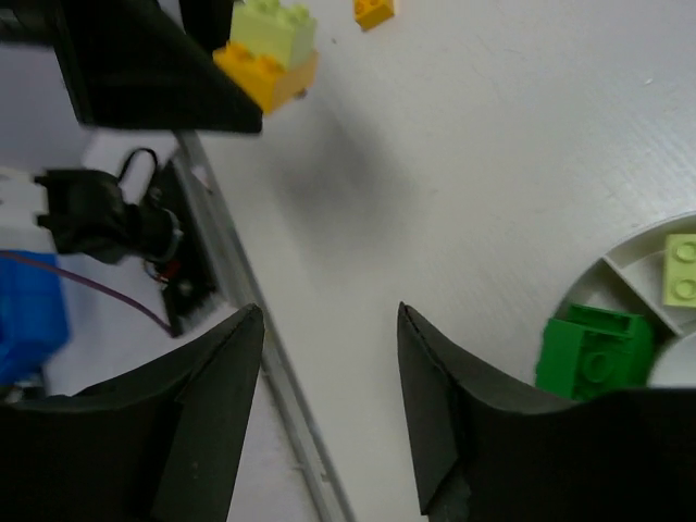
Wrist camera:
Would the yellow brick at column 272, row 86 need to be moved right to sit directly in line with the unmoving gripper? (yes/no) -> Yes.
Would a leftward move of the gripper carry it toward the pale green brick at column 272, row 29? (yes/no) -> Yes.
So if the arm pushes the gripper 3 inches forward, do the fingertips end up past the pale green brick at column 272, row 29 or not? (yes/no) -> No.
